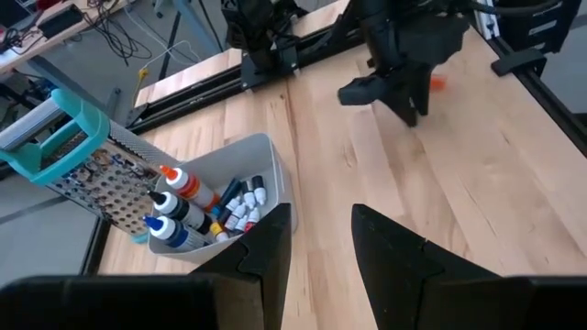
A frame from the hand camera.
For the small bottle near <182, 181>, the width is 3.4 cm.
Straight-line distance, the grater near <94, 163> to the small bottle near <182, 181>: 11.6 cm.
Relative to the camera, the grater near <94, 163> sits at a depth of 39.9 cm.
